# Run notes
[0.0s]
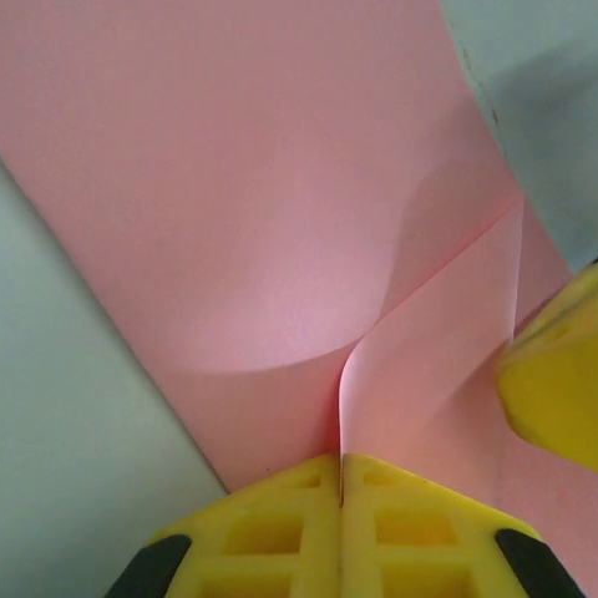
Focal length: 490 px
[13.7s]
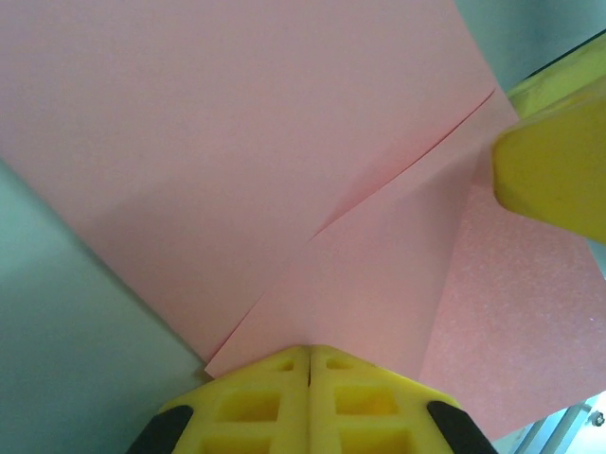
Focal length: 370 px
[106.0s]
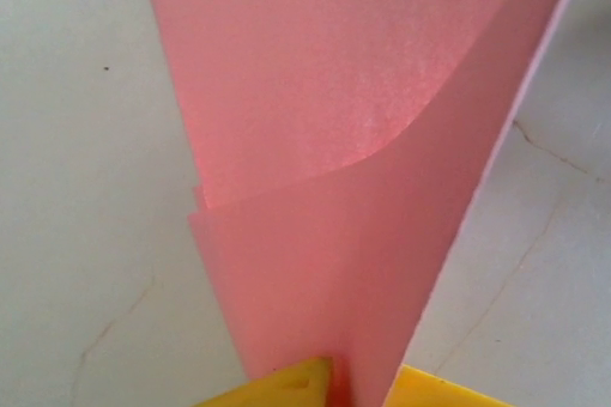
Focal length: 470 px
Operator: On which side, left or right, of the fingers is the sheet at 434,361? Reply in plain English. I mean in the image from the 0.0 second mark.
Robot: To reach the sheet at 434,361, the hand has to go right.
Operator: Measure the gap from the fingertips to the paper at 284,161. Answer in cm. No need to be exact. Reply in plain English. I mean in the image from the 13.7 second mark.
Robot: The paper at 284,161 is located 5 cm from the end effector's fingertips.
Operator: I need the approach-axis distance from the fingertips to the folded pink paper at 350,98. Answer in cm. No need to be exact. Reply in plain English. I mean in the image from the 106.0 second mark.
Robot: The axial distance from the jaws to the folded pink paper at 350,98 is 3 cm.
